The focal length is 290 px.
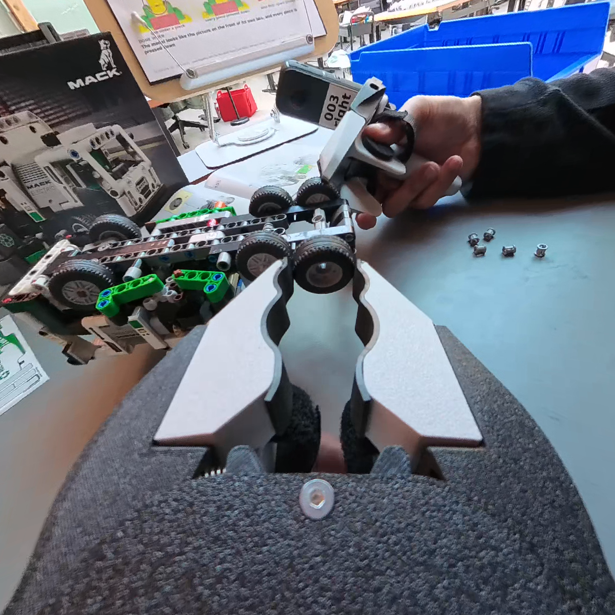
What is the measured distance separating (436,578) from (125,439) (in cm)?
6.2

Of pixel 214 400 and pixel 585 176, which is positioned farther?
pixel 585 176

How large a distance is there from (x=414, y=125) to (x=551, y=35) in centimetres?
41.8

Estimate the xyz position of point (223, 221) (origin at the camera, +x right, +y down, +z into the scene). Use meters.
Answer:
(-0.054, -0.056, 0.190)

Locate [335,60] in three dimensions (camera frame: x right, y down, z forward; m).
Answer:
(0.247, -2.190, 2.484)

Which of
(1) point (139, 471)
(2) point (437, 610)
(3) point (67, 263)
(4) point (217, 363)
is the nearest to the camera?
(2) point (437, 610)

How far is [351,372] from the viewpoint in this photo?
7.73 inches

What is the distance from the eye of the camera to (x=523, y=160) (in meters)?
0.258

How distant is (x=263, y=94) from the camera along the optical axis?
4258 millimetres

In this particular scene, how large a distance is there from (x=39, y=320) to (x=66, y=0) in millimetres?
6995

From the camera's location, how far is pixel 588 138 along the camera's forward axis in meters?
0.239

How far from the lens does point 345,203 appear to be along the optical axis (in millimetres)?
187

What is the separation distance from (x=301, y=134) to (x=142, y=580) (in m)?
0.609

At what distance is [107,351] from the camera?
0.649 ft

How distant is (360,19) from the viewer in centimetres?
234.6

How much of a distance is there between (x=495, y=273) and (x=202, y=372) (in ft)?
0.764

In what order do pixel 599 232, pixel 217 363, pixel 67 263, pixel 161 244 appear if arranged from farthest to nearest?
pixel 599 232 > pixel 161 244 > pixel 67 263 > pixel 217 363

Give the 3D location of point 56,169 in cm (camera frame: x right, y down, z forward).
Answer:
(-27.4, -15.3, 32.9)

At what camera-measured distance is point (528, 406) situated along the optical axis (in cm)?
15.8

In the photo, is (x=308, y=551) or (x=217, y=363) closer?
(x=308, y=551)

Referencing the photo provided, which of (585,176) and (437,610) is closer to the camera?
(437,610)

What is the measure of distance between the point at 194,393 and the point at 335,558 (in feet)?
0.154

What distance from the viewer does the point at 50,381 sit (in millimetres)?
253
